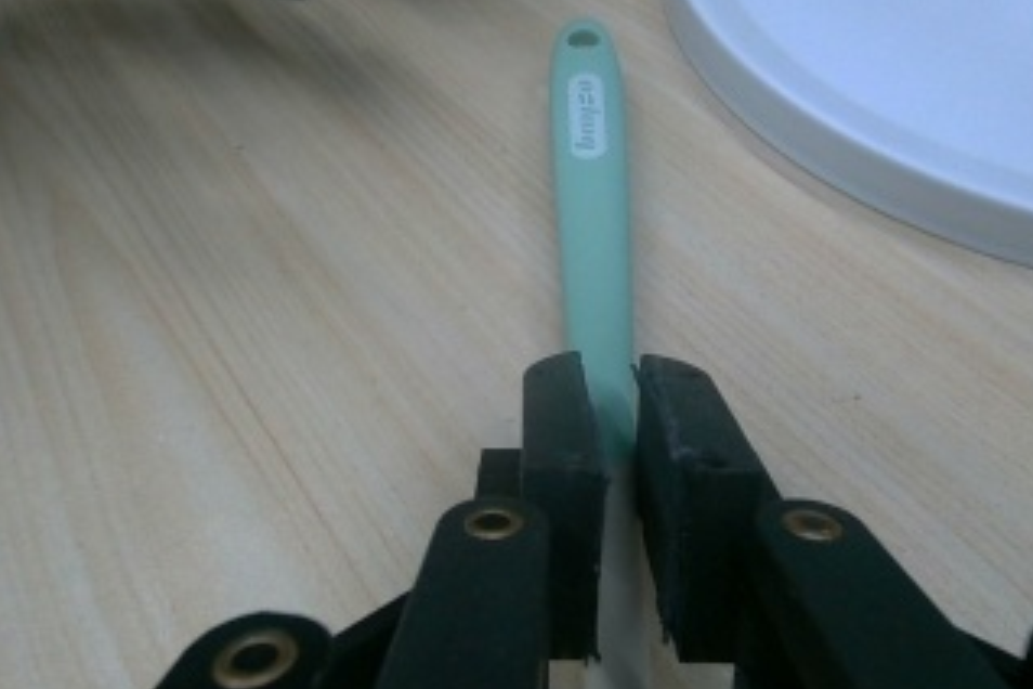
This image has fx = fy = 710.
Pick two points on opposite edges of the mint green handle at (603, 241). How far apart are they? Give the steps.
Real size ≈ 1.1 cm
Edges: (561, 243), (630, 240)
Size in pixels = sqrt((630 - 561)^2 + (243 - 240)^2) = 69 px
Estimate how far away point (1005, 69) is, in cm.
14.8
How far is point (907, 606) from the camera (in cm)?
5.7
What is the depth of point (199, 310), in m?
0.141
